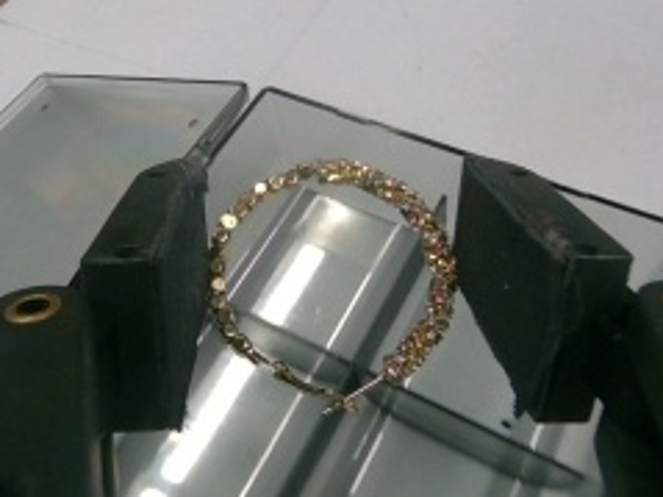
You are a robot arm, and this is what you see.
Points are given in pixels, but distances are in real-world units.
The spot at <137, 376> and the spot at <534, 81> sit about 21 cm from each other.
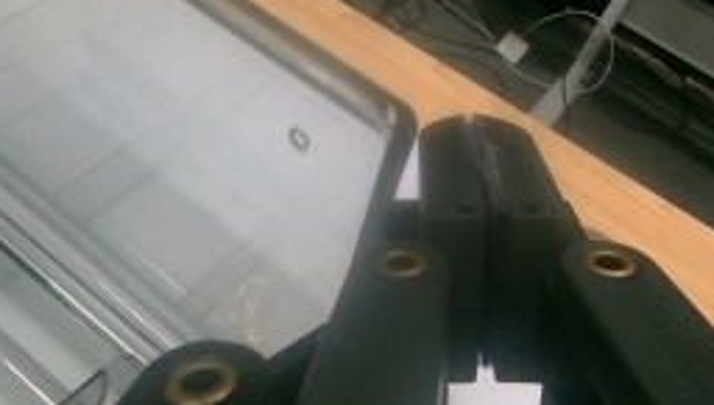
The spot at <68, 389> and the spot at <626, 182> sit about 31 cm from each other.
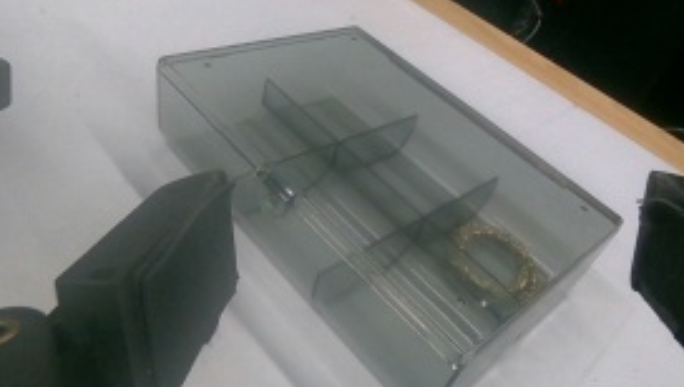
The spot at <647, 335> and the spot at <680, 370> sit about 2 cm from each other.
